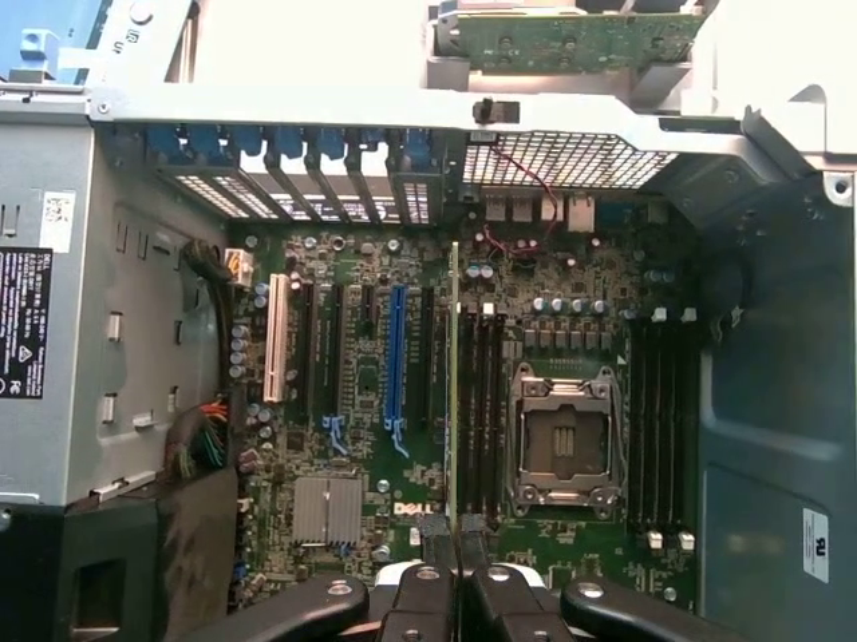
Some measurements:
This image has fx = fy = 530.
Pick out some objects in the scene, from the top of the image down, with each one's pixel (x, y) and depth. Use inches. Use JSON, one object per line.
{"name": "green circuit board", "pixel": [513, 42], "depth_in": 13.3}
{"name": "green circuit board", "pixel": [388, 325], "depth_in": 14.3}

